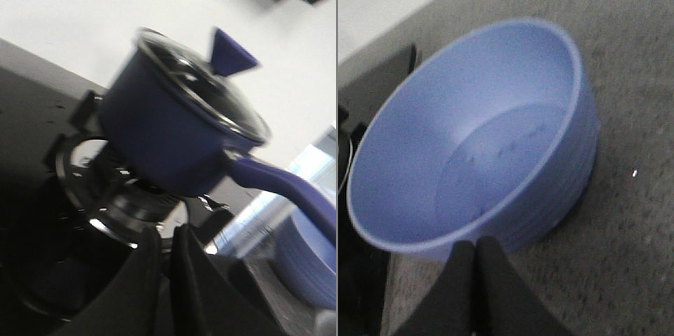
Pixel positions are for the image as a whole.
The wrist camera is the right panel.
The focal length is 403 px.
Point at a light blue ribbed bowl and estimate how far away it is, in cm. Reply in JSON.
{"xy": [474, 143], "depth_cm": 27.3}
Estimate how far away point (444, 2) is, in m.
0.51
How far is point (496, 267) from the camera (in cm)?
9.4
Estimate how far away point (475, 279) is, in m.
0.09
